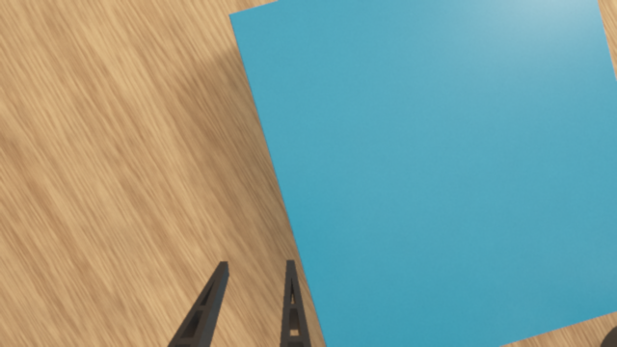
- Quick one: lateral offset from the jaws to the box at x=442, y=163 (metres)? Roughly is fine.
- I'd say 0.11 m to the right.
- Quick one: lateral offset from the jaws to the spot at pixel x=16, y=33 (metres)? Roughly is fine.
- I'd say 0.20 m to the left.
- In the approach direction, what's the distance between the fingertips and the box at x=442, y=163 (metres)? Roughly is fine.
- Estimated 0.09 m.
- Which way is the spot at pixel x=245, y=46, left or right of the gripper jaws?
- Should be left.
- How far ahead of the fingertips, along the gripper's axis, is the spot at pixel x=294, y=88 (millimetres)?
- Estimated 109 mm.
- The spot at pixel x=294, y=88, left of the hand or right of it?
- Hmm, right.
